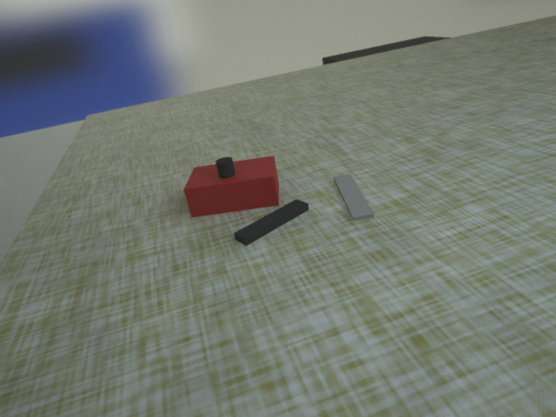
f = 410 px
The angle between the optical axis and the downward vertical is 63 deg.
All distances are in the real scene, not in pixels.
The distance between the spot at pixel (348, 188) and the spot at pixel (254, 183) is 0.078 meters.
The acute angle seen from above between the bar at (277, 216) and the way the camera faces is 54 deg.
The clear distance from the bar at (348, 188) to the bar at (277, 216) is 0.029 meters.
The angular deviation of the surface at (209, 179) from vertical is 90 deg.
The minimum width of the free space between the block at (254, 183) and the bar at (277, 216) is 0.013 meters.
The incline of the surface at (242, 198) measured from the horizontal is 90 deg.
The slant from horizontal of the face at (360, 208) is 0 deg.
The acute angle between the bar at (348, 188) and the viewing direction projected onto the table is 1 deg.
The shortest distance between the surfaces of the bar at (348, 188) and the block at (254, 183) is 0.050 meters.
